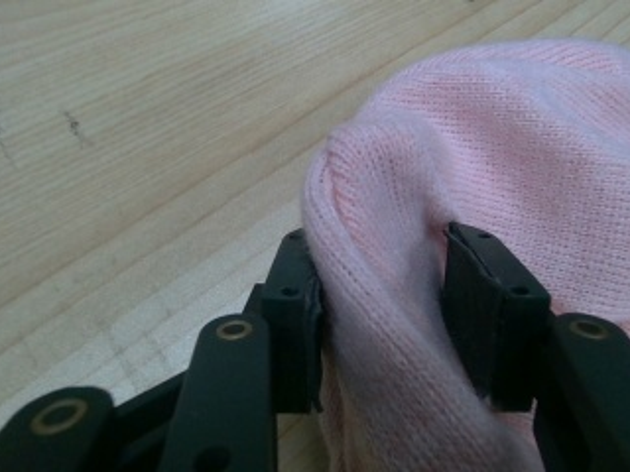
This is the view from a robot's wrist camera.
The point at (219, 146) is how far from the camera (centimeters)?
14.6 centimeters
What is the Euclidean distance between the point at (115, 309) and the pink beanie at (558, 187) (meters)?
0.131 meters
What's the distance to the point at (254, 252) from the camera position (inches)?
5.3 inches
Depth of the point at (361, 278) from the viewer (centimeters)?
8.3 centimeters
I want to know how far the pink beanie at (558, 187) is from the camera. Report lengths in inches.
4.5 inches
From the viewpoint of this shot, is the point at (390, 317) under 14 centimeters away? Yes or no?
yes
